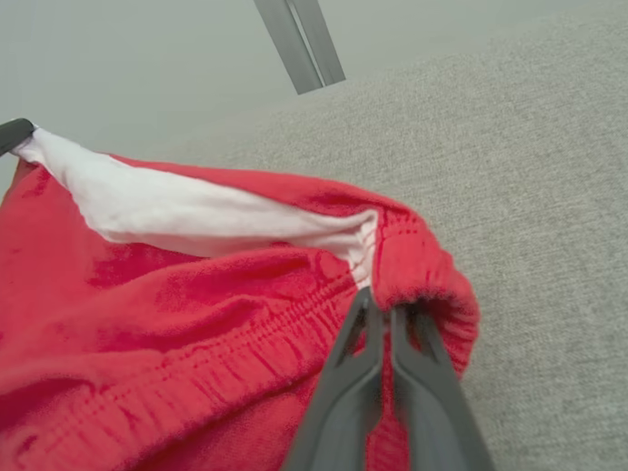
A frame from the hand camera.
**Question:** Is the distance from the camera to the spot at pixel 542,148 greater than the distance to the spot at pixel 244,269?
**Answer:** yes

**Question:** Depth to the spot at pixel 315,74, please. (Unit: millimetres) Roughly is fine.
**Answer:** about 648 mm

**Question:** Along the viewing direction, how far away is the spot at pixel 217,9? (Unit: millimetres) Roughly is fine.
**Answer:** about 609 mm

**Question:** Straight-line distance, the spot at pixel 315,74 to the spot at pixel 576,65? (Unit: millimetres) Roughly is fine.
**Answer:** about 468 mm

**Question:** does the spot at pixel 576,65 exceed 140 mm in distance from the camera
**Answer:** yes

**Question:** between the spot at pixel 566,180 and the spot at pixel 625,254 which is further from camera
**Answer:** the spot at pixel 566,180

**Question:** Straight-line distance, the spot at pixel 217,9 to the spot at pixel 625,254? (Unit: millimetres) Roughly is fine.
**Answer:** about 605 mm

